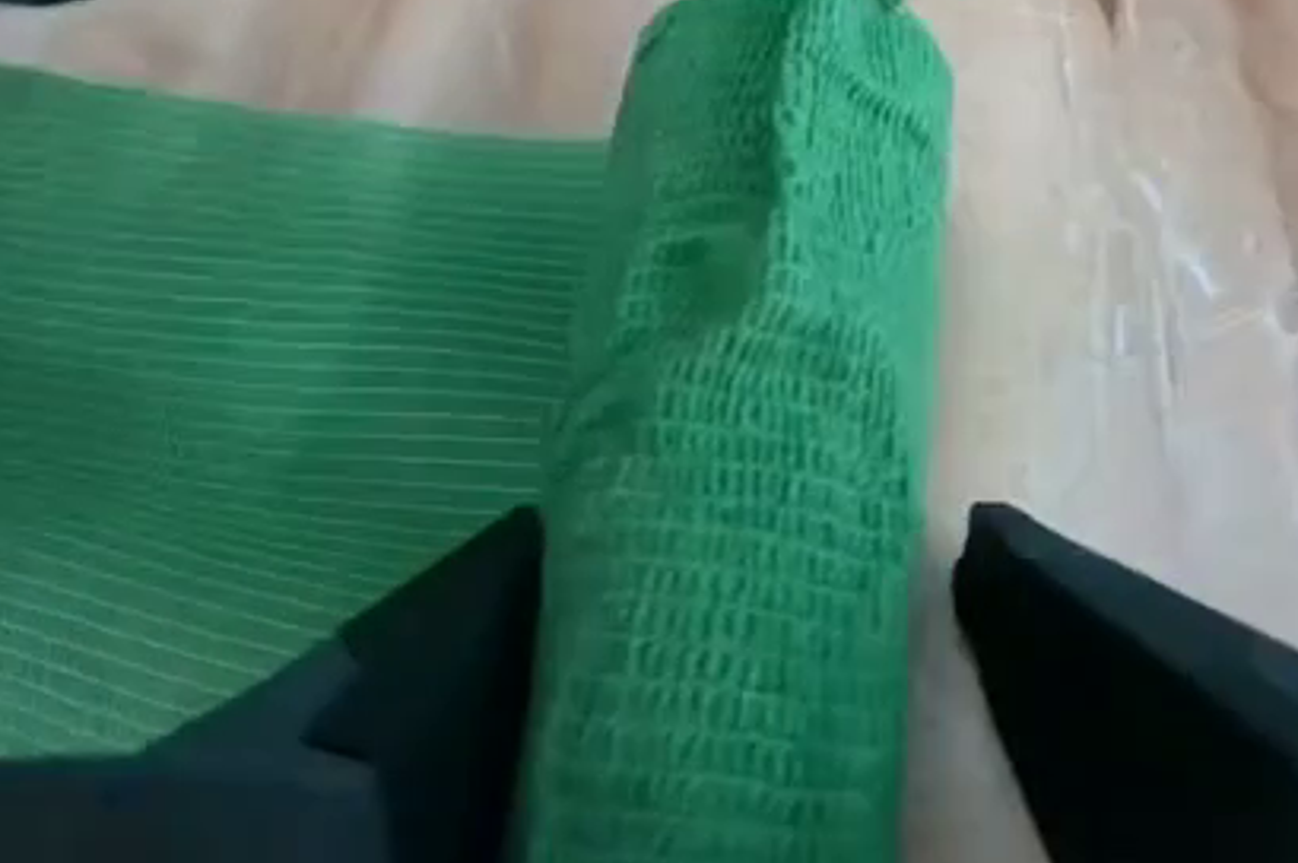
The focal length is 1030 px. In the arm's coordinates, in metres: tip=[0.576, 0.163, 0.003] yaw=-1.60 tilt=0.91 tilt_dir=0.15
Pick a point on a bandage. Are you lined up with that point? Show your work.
Bandage: at (731, 401)
Where the gripper would land, going straight down: (770, 547)
Offset right in the picture ~ 0.000 m
Offset up in the picture ~ 0.005 m
Picture right, in the arm's axes = (cos(yaw), sin(yaw)) = (cos(-1.60), sin(-1.60)) = (-0.029, -1.000)
Picture up, in the arm's axes = (-sin(yaw), cos(yaw)) = (1.000, -0.029)
Move = offset right * picture right + offset up * picture up = 0.000 * (-0.029, -1.000) + 0.005 * (1.000, -0.029) = (0.005, 0.000) m
Goal = tip + move = (0.576, 0.163) + (0.005, 0.000) = (0.581, 0.163) m
Distance to move = sqrt(0.005**2 + 0.000**2) = 0.005 m
Lined up (within 0.02 m)? 0.005 < 0.02, so yes
